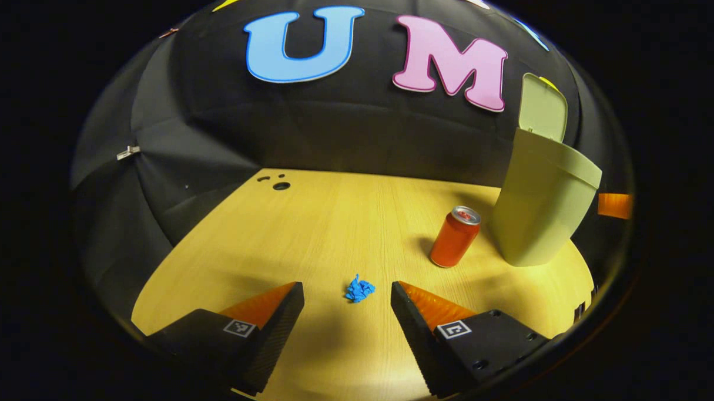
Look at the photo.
1. how about the bench seen at (326, 220), is it farther than 30cm from the camera
Format: JSON
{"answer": true}
2. Please tell me the depth of the point at (417, 169) as seen from the camera. Use cm. Format: JSON
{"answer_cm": 58.8}
3. camera to the point at (422, 278) distance pls
Use cm. Format: JSON
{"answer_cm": 27.6}
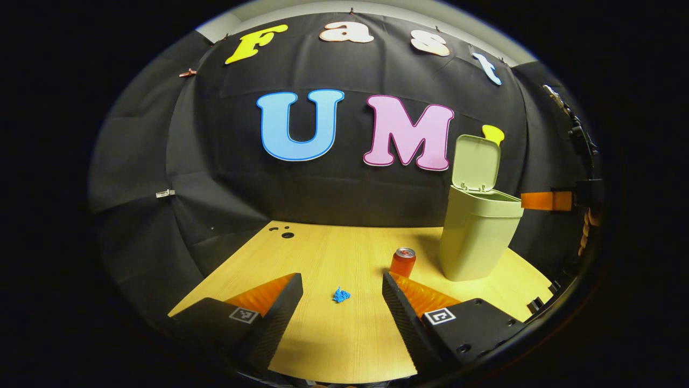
4. how about the wooden table seen at (323, 253), is it farther than 20cm from the camera
Format: JSON
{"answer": true}
5. Please tell me the depth of the pale green bin seen at (478, 237) as seen from the camera. Use cm. Format: JSON
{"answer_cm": 32.7}
6. camera to the red pop can seen at (402, 262) distance pls
Use cm. Format: JSON
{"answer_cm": 39.6}
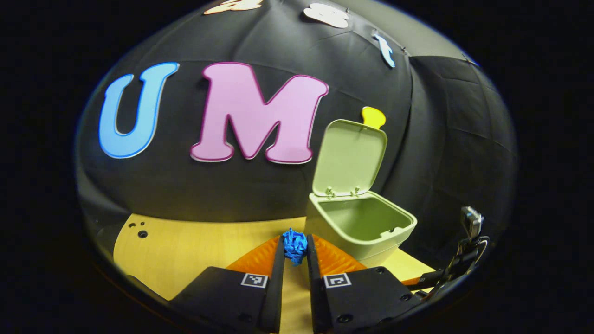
7. how about the pale green bin seen at (359, 227), is it farther than 75cm from the camera
Format: JSON
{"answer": false}
8. Please tell me the depth of the blue crumpled paper ball seen at (295, 245) as seen from the camera. Use cm. Format: JSON
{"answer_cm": 12.0}
9. camera to the point at (231, 137) distance pls
Use cm. Format: JSON
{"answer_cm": 35.3}
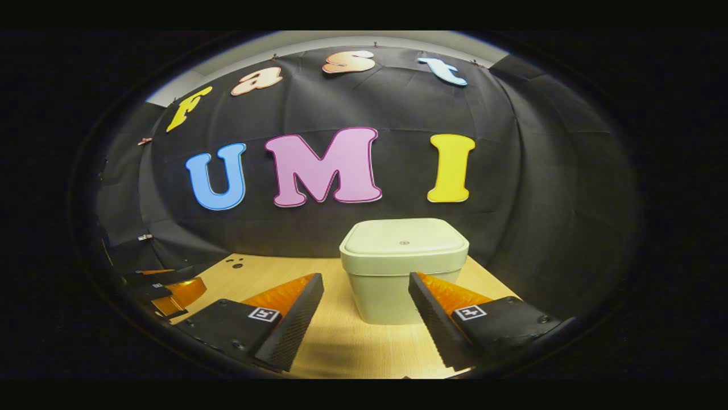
10. how about the bin seen at (404, 267), is it farther than 14cm from the camera
Format: JSON
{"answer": true}
11. Please tell me the depth of the point at (457, 206) as seen from the camera. Use cm. Format: JSON
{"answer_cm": 59.5}
12. camera to the point at (424, 200) distance pls
Use cm. Format: JSON
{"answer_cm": 57.9}
